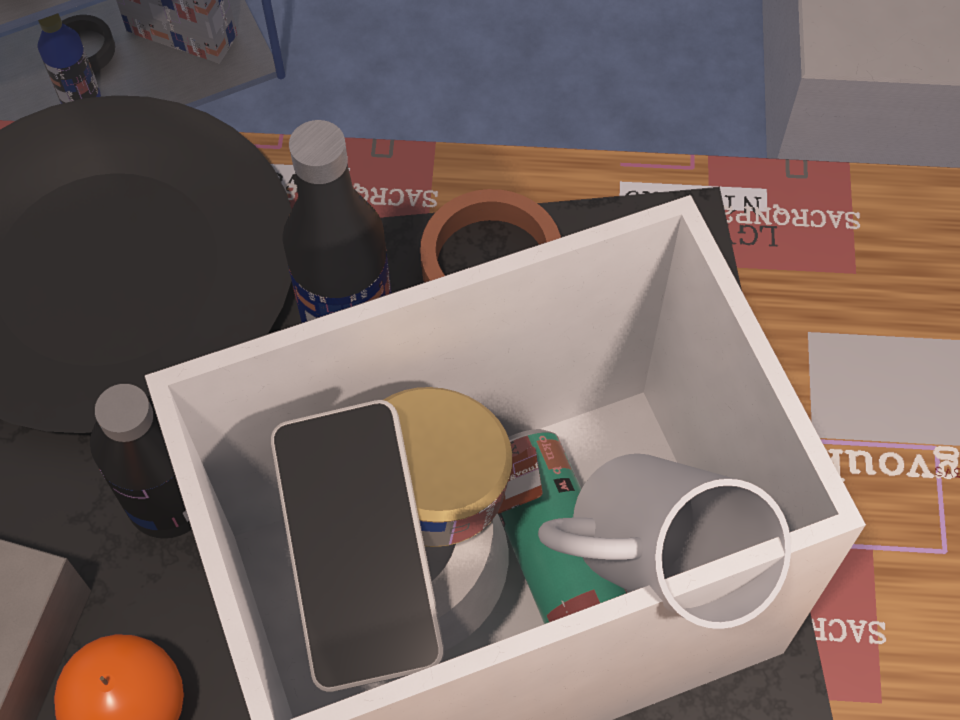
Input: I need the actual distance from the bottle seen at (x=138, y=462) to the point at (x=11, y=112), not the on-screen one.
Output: 1515 mm
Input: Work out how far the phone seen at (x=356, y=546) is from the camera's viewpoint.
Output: 754 mm
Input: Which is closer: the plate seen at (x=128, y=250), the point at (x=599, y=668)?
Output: the point at (x=599, y=668)
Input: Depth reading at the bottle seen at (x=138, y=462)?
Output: 843 mm
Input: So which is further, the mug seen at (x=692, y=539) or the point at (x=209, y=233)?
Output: the point at (x=209, y=233)
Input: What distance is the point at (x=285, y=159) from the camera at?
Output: 1066 mm
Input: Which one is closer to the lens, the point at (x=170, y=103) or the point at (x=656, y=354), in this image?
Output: the point at (x=656, y=354)
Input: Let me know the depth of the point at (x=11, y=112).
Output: 2206 mm
